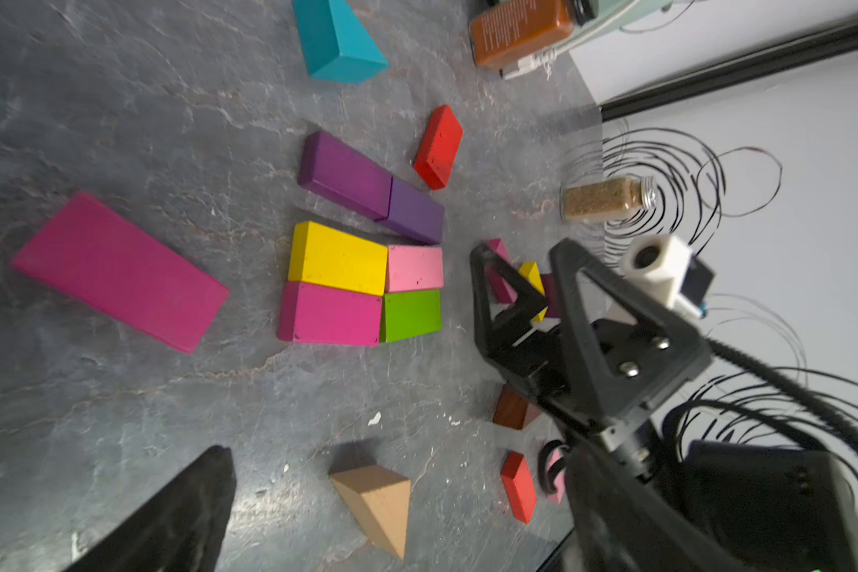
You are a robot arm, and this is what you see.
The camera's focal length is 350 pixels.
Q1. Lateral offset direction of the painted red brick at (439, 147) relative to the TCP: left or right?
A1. right

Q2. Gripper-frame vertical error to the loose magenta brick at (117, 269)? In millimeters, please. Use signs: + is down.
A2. -29

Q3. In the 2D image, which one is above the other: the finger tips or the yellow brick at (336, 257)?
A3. the yellow brick at (336, 257)

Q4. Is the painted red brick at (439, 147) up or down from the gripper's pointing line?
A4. up

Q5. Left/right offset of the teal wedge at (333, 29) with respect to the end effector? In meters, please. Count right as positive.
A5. -0.033

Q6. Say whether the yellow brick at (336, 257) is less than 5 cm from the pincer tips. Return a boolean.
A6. false

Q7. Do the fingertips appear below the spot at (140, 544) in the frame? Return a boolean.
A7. false

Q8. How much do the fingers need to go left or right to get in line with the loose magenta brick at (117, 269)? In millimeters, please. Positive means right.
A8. -98

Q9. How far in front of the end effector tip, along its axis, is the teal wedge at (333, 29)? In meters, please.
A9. 0.155

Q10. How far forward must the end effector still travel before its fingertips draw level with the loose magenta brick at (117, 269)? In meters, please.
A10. 0.048

